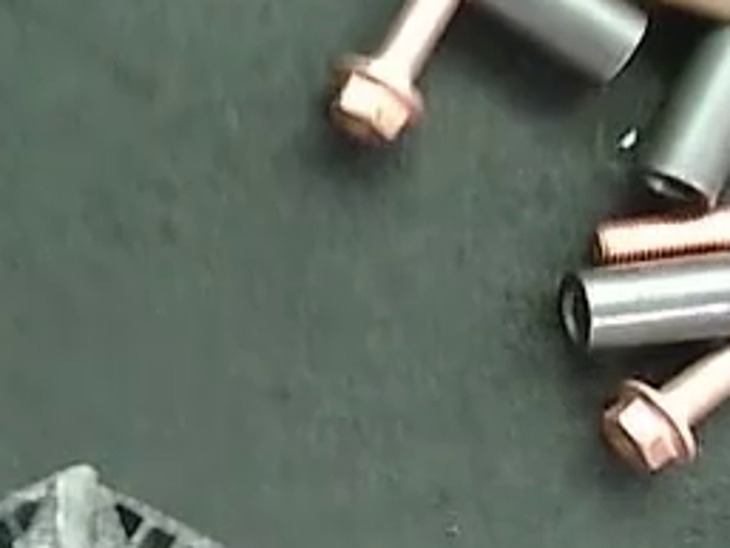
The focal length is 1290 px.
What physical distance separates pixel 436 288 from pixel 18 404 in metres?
0.09

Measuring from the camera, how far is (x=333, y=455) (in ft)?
0.87

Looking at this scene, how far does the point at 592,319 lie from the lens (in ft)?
0.87

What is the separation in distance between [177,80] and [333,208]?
0.04 metres

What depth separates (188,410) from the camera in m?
0.26

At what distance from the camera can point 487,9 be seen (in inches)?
10.60

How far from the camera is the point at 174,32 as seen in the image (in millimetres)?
265

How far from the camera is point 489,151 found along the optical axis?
0.28 metres

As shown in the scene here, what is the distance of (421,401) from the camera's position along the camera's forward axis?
10.60 inches

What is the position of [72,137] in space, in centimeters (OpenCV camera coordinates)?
(-5.9, -2.8, 26.0)

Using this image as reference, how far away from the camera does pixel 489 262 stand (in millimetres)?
274

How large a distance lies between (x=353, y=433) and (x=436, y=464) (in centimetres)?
1.8

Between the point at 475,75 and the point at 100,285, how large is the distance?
0.09 meters

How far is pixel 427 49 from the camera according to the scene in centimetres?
25.9

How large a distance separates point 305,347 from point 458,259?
0.04m

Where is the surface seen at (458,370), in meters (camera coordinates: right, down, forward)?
(0.019, 0.020, 0.271)

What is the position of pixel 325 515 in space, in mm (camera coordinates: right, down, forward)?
(-8, 49, 263)

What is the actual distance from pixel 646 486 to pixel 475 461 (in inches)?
1.43
